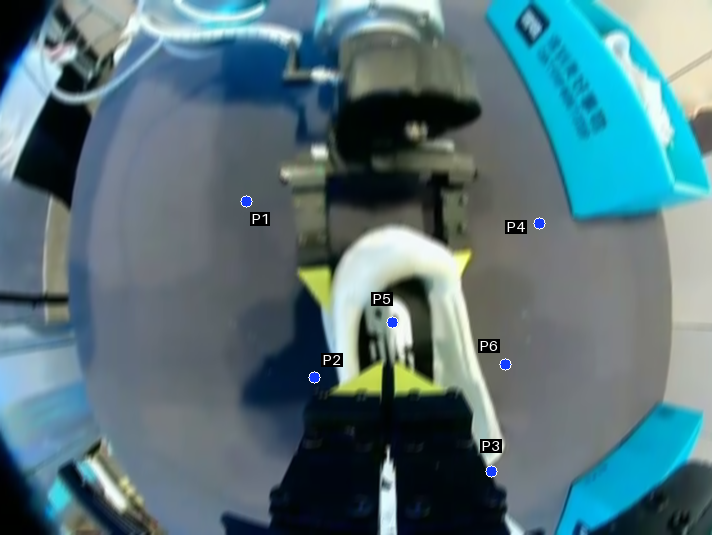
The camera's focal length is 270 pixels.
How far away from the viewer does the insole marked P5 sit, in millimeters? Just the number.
177
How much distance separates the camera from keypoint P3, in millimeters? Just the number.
210
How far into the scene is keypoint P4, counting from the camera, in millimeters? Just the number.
230
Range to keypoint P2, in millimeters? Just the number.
211
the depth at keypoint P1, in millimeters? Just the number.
219
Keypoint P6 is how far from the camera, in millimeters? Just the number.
219
